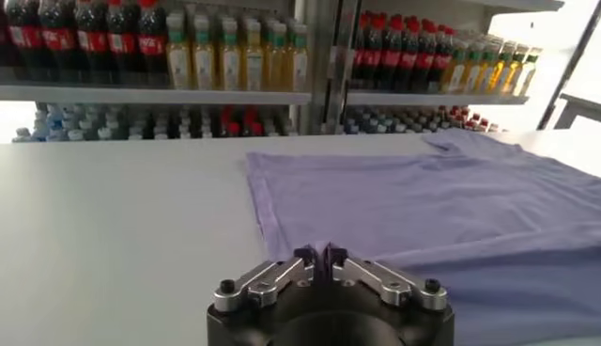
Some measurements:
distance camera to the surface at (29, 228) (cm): 27.7
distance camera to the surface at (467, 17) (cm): 145.7
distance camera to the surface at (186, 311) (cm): 22.5
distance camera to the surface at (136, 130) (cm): 99.0
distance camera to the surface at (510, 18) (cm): 142.8
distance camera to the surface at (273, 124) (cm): 119.3
